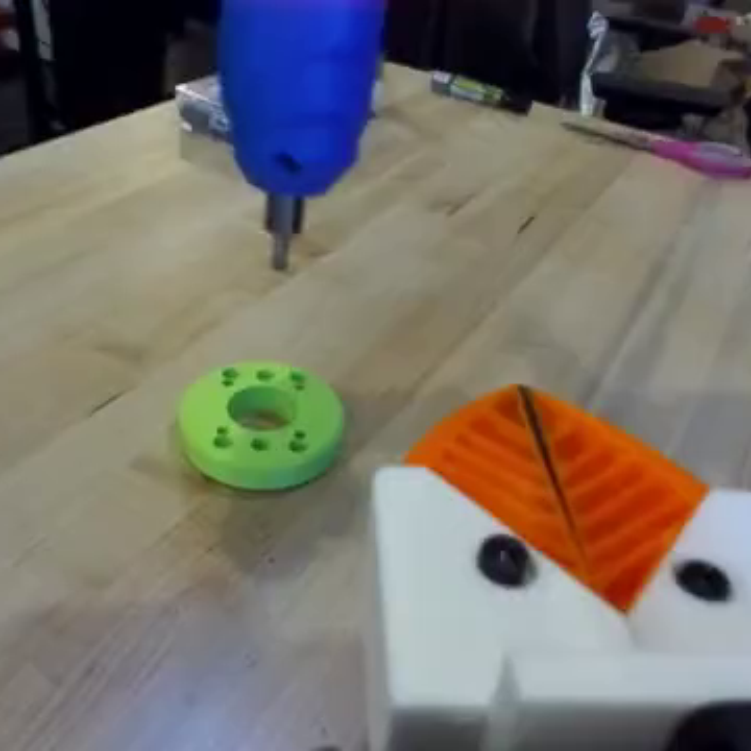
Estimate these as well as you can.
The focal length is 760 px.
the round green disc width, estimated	9 centimeters
